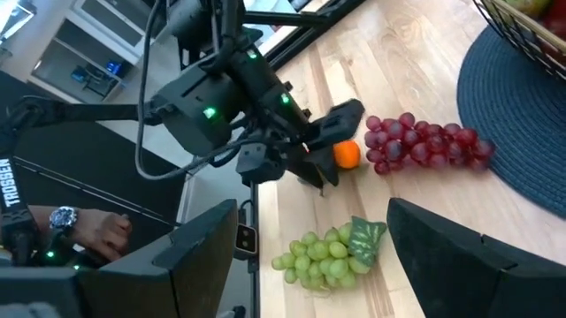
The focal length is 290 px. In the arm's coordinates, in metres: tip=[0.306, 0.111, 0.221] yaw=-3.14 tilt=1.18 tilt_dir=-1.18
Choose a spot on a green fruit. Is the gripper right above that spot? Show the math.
Green fruit: pixel (339, 251)
Spot straight below the gripper: (475, 305)
Gap right in the picture: about -0.098 m
Gap up in the picture: about 0.058 m
Picture right, in the arm's axes = (cos(yaw), sin(yaw)) = (cos(-3.14), sin(-3.14)) = (-1.000, -0.002)
Picture up, in the arm's axes = (-sin(yaw), cos(yaw)) = (0.002, -1.000)
Move = gap right * picture right + gap up * picture up = -0.098 * (-1.000, -0.002) + 0.058 * (0.002, -1.000) = (0.098, -0.058) m
Goal = tip + move = (0.306, 0.111) + (0.098, -0.058) = (0.404, 0.053) m
Distance to move = sqrt(0.098^2 + (-0.058)^2) = 0.114 m
Lined up (within 0.02 m)? 0.114 >= 0.02, so no
